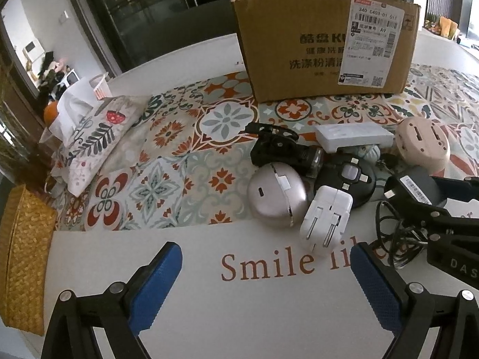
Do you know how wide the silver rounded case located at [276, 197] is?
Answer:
5.1 centimetres
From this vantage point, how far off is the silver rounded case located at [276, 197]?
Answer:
17.4 centimetres
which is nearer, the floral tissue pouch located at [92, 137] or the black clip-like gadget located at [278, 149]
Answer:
the black clip-like gadget
